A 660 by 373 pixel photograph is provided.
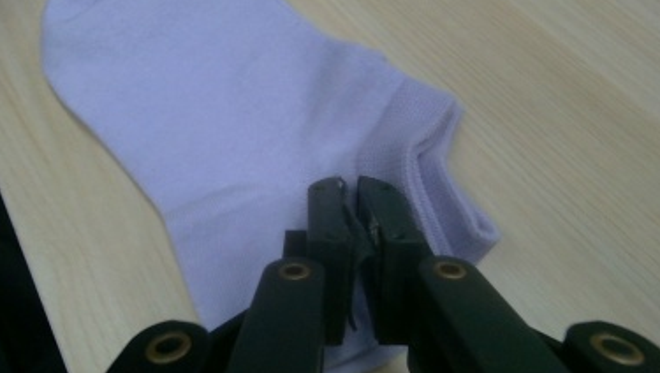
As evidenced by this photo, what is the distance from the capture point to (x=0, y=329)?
0.205 metres

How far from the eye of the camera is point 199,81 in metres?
0.124

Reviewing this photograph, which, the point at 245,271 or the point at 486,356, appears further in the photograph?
the point at 245,271

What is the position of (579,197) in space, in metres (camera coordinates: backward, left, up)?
(-0.119, -0.075, -0.003)

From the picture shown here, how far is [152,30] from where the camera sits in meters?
0.137

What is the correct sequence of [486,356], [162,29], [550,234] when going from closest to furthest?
[486,356], [550,234], [162,29]

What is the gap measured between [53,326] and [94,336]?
13 millimetres

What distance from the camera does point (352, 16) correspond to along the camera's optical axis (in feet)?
0.484

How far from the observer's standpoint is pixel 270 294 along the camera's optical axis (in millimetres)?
61

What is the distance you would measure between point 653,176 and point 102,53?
18.9 cm

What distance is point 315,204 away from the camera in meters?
0.084

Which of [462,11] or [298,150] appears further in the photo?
[462,11]

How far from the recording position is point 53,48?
5.62 inches

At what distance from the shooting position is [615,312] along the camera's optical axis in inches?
4.20

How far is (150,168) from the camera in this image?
4.69 inches

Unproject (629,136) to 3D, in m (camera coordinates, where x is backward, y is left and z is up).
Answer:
(-0.126, -0.095, 0.016)

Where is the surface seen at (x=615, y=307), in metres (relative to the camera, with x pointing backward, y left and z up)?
(-0.107, -0.077, -0.033)

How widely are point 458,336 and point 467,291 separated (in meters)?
0.011

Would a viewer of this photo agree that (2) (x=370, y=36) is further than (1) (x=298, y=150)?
Yes

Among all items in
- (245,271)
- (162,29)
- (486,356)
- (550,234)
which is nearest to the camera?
(486,356)

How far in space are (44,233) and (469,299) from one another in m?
0.127

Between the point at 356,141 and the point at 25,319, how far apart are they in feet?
0.745

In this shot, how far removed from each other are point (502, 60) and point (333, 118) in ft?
0.235
